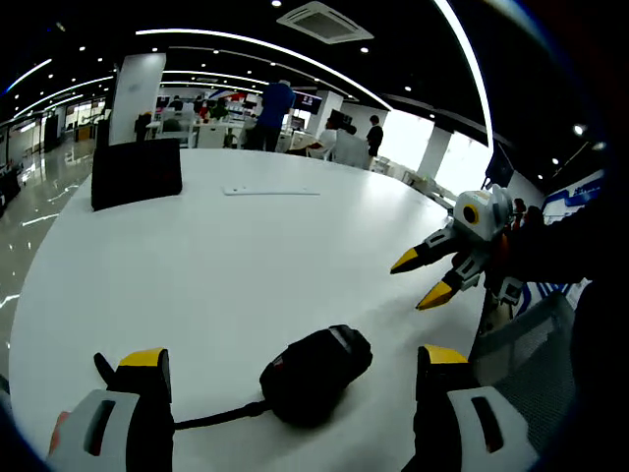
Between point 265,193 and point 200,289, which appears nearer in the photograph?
point 200,289

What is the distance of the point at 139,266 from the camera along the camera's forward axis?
0.218 m

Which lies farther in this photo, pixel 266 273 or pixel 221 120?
pixel 221 120

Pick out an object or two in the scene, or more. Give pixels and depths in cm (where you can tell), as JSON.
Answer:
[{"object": "thin black cord", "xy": [211, 418]}, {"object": "black tape measure", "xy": [314, 374], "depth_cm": 11.6}]

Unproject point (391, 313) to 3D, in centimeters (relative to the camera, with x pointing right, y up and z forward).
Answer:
(13.3, -9.7, 28.7)

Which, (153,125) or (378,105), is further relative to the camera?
(378,105)

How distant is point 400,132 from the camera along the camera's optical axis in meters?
4.859

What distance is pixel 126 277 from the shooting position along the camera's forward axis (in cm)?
19.6

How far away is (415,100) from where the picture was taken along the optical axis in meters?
3.789

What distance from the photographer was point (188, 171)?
1.750 ft

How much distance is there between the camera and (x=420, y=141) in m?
4.502

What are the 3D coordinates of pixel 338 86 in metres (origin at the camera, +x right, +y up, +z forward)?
(0.982, 4.589, 4.531)

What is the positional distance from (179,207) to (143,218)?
80 millimetres

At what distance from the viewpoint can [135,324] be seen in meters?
0.158

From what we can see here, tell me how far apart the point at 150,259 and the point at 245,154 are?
769 mm

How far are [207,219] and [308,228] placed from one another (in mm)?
200

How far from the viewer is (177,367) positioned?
145 millimetres

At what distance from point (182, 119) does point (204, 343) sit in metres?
2.934
